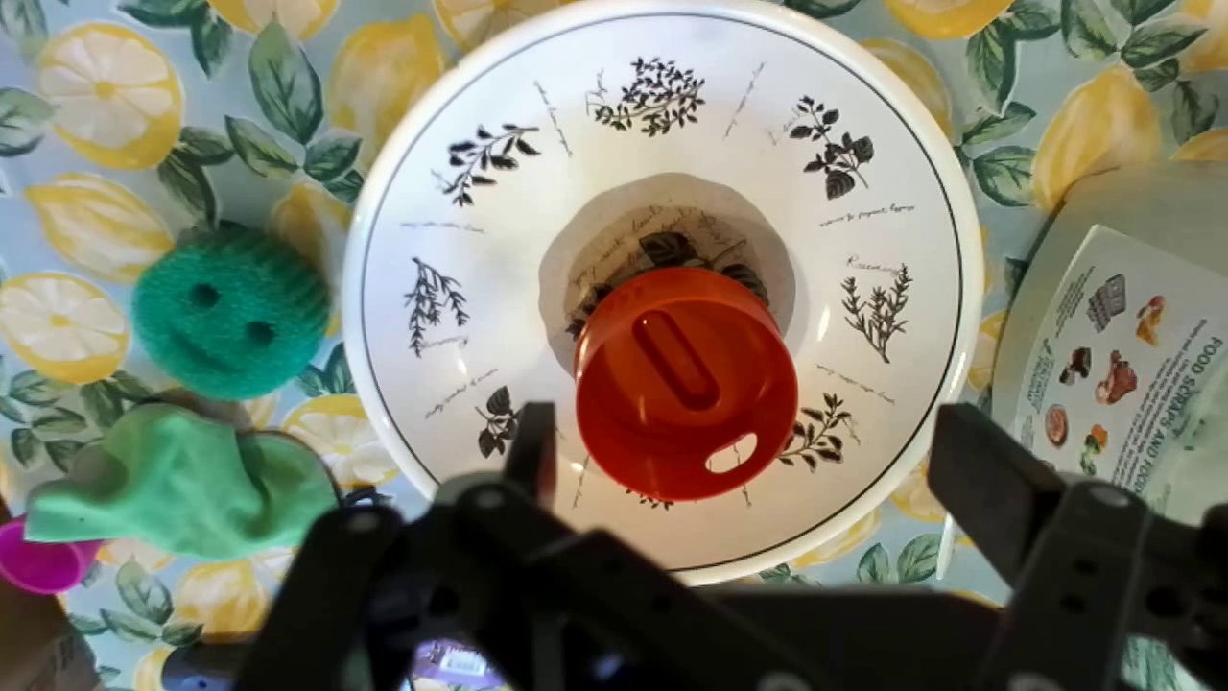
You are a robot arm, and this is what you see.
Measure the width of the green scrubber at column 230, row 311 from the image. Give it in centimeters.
10.3 cm

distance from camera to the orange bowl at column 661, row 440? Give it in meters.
0.431 m

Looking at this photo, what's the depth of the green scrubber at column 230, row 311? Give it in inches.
15.5 in

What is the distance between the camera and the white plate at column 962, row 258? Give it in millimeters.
354 mm

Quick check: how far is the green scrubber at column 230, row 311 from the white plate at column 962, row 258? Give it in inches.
15.4 in

